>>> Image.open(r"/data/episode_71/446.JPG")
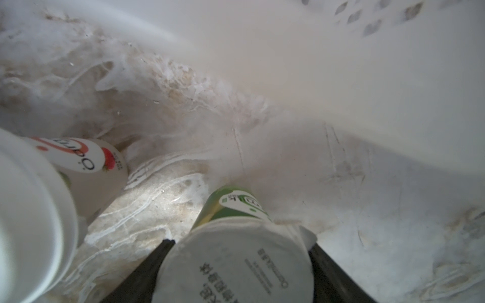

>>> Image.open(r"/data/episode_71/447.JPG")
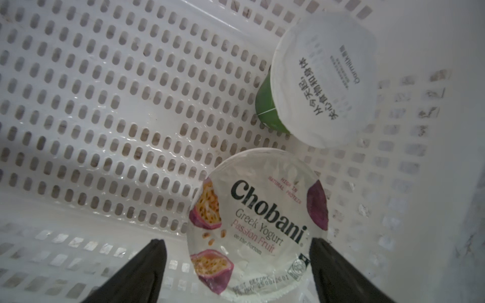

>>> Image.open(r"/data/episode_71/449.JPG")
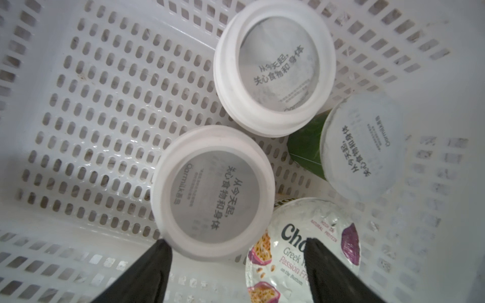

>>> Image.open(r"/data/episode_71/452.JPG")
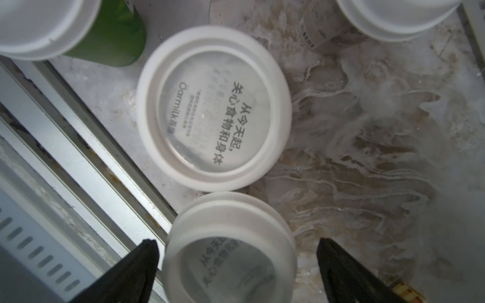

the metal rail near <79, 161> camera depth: 5.7 inches
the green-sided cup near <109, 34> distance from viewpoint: 3.7 inches
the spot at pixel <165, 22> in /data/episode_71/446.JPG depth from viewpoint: 4.5 inches
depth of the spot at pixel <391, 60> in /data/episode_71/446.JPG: 5.1 inches
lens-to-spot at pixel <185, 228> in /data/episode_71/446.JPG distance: 5.5 inches
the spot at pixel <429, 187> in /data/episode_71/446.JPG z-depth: 6.0 inches
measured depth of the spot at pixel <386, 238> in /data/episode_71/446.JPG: 6.2 inches
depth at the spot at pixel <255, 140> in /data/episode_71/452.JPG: 3.1 inches
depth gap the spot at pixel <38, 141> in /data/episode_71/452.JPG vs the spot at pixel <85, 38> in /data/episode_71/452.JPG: 2.3 inches
